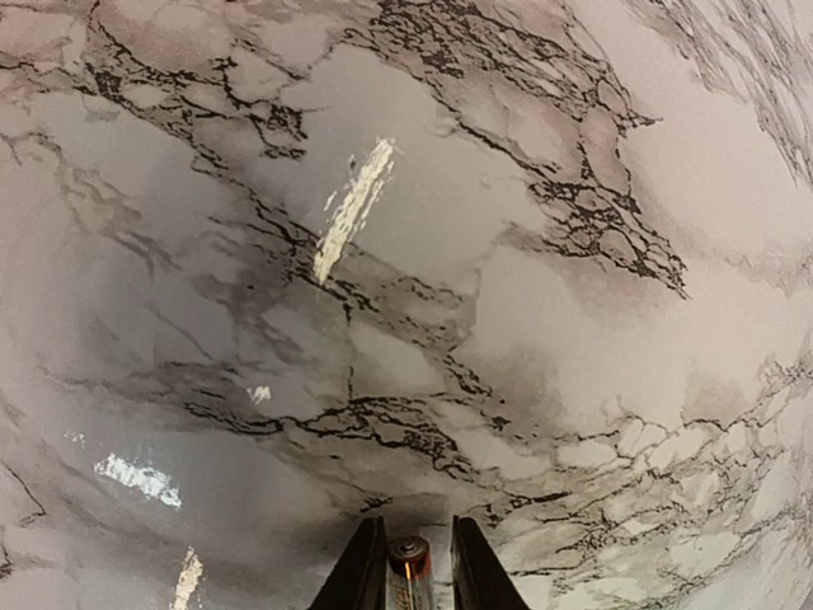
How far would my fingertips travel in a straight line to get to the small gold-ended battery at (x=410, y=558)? About 0.6 centimeters.
